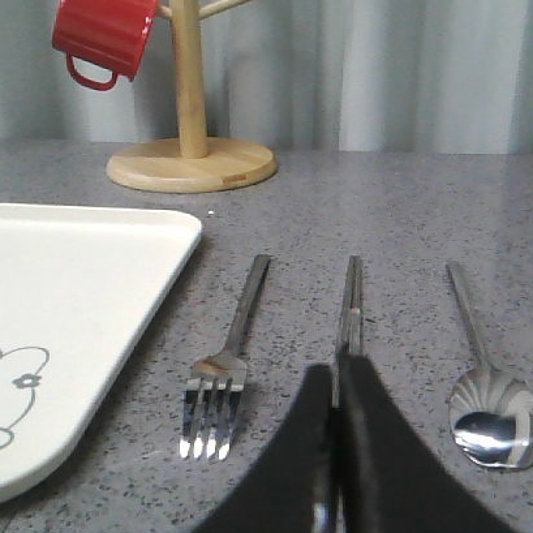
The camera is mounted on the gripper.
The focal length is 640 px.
Q1. What's the forward offset of the fork seen at x=215, y=387 from the fingertips along the tool axis (centimeters)? No need to be exact. Digits only.
A1. 13

Q2. how much do we shift the wrist sideways to center the fingers on the fork seen at x=215, y=387
I need it in centimeters. No need to be exact.
A2. 5 left

Q3. find the forward offset of the plate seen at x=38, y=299 from the fingertips along the gripper's axis
I need it in centimeters. No need to be exact. Digits only.
A3. 22

Q4. The plate sideways from the fingers: how far (centimeters)? No need to be exact.
A4. 16 left

